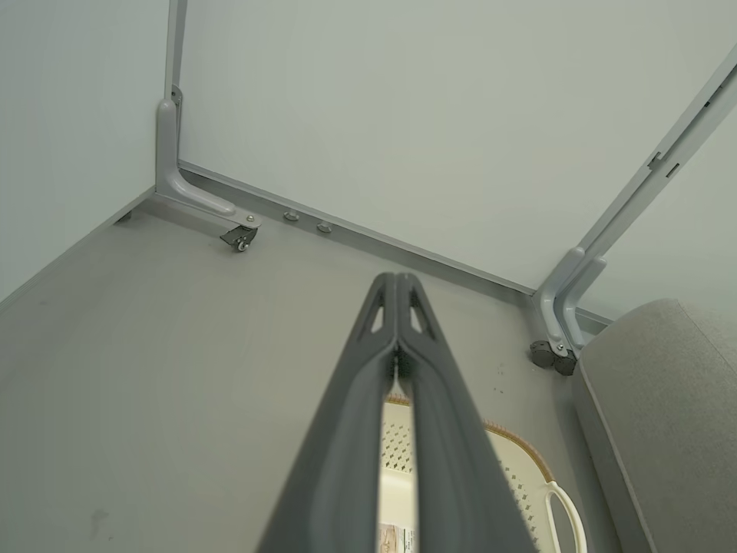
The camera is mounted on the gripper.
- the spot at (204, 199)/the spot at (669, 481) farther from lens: The spot at (204, 199)
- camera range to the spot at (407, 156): 779 mm
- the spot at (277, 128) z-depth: 769 mm
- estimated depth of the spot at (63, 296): 600 mm
